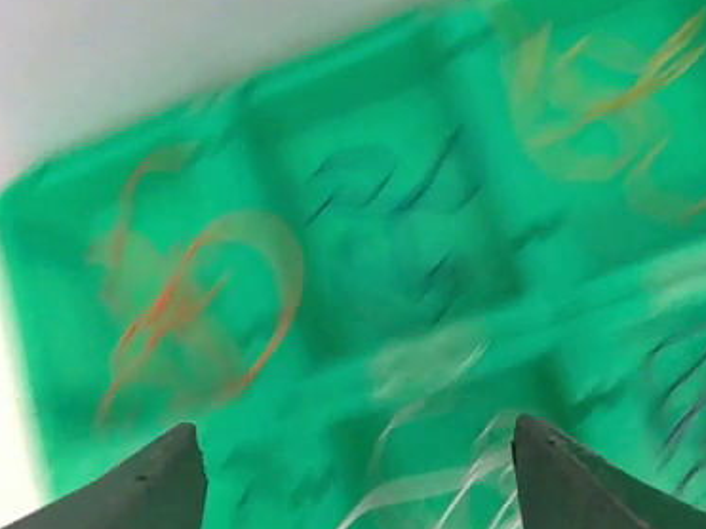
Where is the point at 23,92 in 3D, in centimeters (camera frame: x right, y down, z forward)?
(-15.7, -8.1, 36.5)

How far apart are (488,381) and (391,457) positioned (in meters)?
0.090

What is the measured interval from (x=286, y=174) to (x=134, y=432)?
0.160m

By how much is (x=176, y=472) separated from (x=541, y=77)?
32.6 centimetres

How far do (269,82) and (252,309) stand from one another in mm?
132

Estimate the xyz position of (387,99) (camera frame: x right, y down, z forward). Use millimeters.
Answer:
(18, -86, 404)

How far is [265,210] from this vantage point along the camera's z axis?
13.12 inches

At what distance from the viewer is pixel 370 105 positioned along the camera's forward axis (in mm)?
406

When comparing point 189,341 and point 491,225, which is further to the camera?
point 491,225

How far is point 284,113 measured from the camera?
1.312ft

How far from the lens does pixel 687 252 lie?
0.935 feet

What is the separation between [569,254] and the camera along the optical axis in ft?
0.968

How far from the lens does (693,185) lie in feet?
1.182

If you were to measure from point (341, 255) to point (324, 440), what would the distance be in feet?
0.389

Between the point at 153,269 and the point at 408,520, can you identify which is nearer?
the point at 408,520

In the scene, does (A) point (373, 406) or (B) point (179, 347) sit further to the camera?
(B) point (179, 347)

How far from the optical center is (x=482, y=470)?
0.342 meters

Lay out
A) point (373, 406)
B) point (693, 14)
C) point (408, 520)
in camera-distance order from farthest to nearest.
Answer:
point (693, 14), point (408, 520), point (373, 406)

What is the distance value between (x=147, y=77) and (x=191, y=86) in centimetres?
2.5

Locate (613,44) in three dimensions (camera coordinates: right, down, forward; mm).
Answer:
(133, -111, 387)

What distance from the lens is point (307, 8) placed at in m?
0.375

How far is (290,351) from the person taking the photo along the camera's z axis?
1.017 feet

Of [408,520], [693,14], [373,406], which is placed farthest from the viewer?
[693,14]
